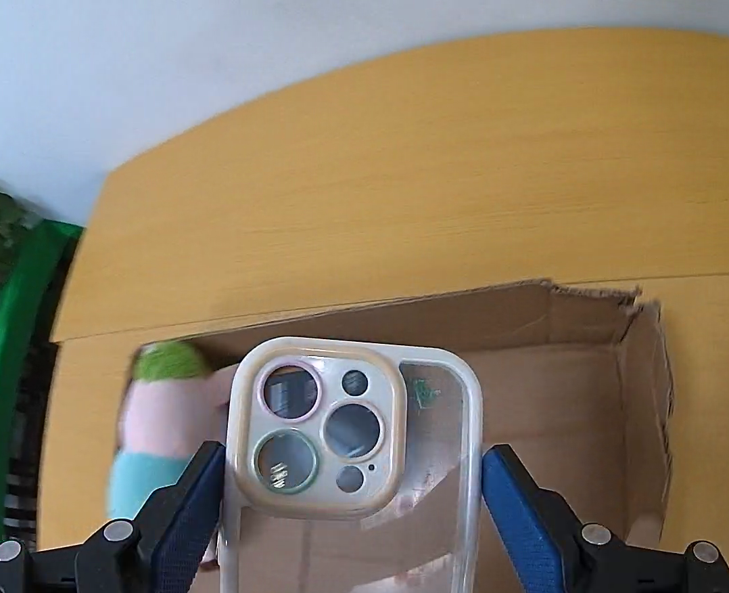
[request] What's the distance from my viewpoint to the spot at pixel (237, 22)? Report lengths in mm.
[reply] 472 millimetres
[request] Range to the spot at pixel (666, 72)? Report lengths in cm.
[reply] 35.5 centimetres
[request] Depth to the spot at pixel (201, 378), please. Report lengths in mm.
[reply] 341 millimetres
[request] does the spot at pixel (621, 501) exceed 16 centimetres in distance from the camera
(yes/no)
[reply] yes
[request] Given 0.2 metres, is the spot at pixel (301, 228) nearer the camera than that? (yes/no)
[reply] no
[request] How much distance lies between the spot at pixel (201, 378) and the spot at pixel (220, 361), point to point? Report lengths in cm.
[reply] 2.5 centimetres
